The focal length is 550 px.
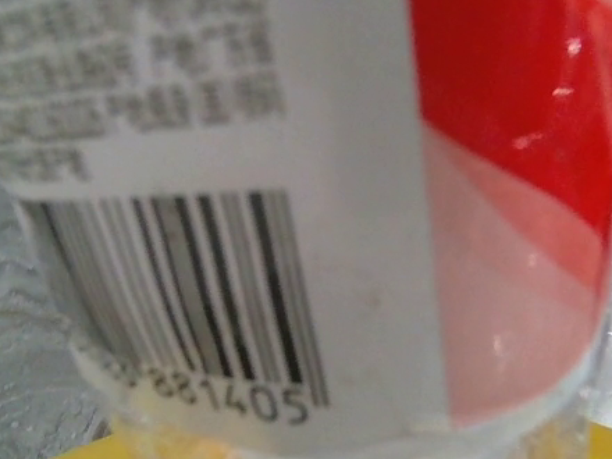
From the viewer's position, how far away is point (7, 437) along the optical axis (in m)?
0.254

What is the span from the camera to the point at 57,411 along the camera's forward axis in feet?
0.849

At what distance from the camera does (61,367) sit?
266mm

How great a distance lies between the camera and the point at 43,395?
0.261m

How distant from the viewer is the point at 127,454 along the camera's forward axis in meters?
0.076

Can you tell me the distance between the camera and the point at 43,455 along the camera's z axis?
252 millimetres

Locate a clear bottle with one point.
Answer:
[328,178]
